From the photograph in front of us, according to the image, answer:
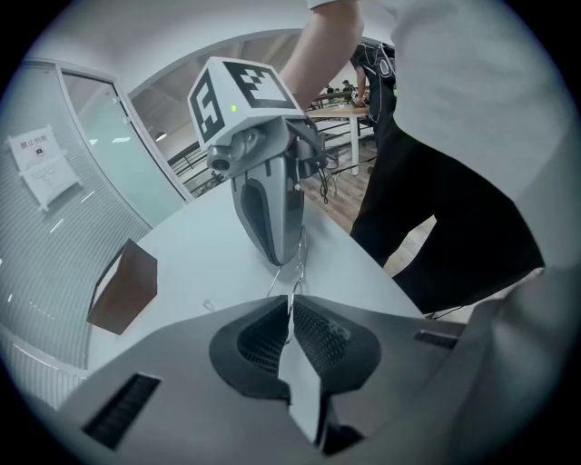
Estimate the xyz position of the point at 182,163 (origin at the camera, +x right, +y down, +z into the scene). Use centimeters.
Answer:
(-187.3, -116.5, 192.4)

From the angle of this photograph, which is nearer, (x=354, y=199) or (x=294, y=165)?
(x=294, y=165)

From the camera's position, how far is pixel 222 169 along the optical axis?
0.401ft

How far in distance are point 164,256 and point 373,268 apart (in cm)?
44.0

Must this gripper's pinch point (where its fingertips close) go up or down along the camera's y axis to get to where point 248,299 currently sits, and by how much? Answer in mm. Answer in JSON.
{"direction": "down", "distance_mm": 36}

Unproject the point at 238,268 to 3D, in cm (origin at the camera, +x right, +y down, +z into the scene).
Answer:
(-7.7, 5.9, 19.7)

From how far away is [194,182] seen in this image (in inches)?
76.48

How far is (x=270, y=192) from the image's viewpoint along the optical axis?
0.114 metres

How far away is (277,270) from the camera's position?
17.8cm

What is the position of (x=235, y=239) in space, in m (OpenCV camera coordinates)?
(-0.098, 0.018, 0.242)

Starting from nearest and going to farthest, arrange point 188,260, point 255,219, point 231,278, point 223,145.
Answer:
1. point 223,145
2. point 255,219
3. point 231,278
4. point 188,260

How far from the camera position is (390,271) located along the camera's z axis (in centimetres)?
74.7

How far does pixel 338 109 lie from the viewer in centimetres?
107.2

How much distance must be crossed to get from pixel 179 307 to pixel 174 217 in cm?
38.7

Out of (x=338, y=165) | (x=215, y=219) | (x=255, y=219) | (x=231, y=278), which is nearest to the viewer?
(x=255, y=219)

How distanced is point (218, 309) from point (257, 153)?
195 millimetres

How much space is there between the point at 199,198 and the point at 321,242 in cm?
48.4

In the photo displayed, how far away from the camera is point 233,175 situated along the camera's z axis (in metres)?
0.140

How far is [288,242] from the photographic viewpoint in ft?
0.401

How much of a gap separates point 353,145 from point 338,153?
69.4 cm

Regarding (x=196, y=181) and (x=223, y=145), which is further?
(x=196, y=181)

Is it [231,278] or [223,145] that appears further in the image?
[231,278]

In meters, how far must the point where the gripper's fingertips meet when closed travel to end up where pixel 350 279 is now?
0.069

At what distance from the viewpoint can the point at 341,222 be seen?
3.698ft

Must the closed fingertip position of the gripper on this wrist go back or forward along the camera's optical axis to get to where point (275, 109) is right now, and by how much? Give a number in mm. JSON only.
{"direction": "back", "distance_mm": 33}

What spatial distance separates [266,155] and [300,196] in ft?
0.151

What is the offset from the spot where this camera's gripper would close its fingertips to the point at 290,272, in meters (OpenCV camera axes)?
(-0.005, 0.002, 0.059)
